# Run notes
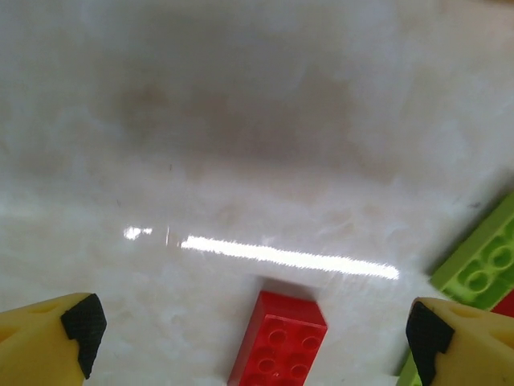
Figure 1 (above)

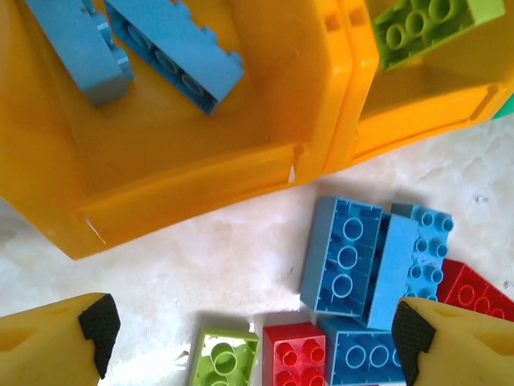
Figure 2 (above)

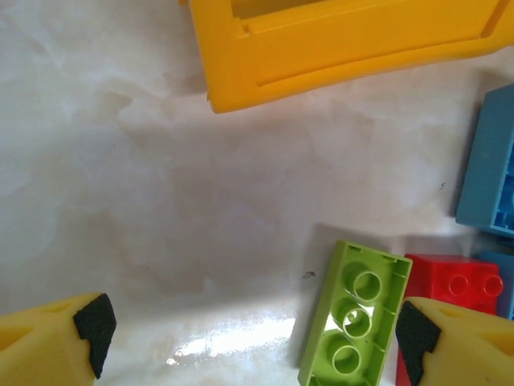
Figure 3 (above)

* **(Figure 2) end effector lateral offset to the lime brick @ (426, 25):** right: 0.090 m
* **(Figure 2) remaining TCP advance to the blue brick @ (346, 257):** 0.078 m
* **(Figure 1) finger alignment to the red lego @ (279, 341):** right: 0.012 m; down: 0.055 m
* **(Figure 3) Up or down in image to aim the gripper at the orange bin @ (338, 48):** up
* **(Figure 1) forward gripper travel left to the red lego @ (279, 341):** 0.033 m
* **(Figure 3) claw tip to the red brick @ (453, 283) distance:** 0.091 m
